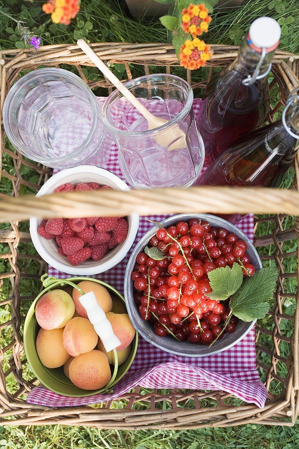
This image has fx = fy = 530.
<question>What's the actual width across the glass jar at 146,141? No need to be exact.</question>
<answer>about 11 cm</answer>
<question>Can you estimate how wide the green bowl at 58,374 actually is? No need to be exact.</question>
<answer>about 15 cm</answer>
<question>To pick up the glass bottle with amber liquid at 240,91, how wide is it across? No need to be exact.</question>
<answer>about 8 cm</answer>
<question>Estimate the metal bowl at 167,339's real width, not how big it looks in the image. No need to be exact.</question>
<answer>about 18 cm</answer>
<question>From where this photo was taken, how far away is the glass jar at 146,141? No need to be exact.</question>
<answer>about 68 cm</answer>
